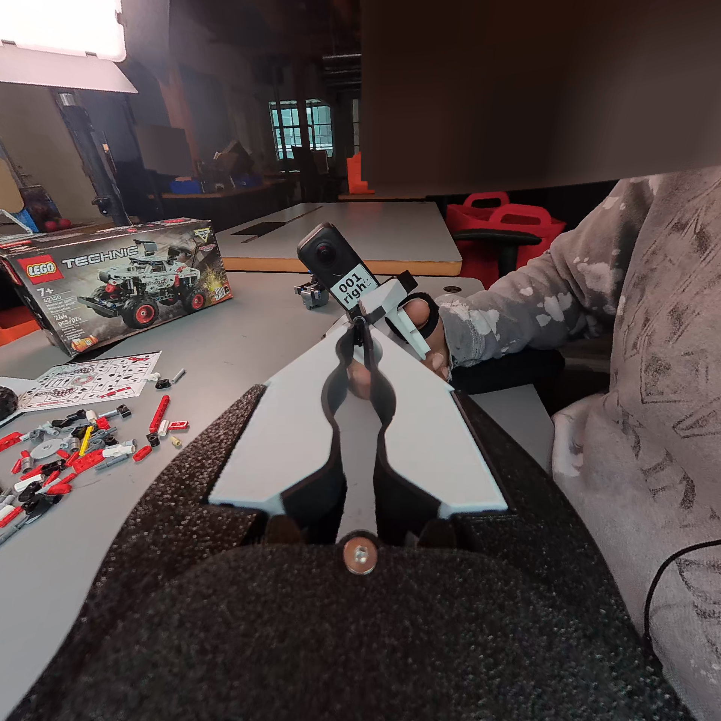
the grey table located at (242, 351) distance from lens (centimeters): 43
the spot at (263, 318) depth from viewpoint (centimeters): 52
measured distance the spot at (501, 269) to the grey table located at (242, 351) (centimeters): 80
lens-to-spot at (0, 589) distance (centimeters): 19
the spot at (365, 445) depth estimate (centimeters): 28
